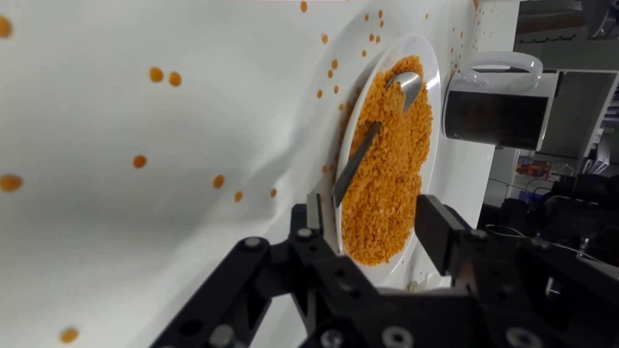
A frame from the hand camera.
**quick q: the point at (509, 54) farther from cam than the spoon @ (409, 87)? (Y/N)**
Y

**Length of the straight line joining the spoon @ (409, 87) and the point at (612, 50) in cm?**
Approximately 264.4 cm.

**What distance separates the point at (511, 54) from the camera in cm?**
Roughly 32.4 cm.

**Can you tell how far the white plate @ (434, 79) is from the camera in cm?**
I'd say 27.7 cm.

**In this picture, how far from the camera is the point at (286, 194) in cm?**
The camera is 16.7 cm from the point at (286, 194).

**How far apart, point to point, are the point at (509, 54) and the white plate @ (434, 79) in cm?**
Looks like 11.0 cm.

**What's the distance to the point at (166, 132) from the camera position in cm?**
Maybe 10.7 cm.

